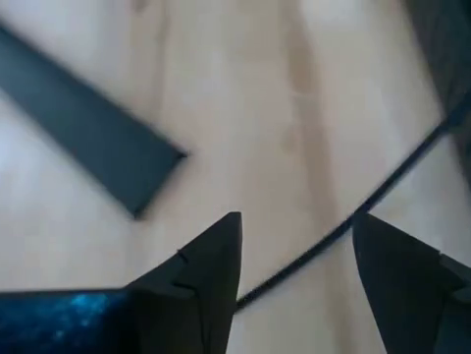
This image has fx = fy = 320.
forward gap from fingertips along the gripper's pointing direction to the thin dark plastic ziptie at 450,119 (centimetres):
5.6
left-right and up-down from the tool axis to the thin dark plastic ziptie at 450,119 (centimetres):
right: 7.5 / up: 2.7
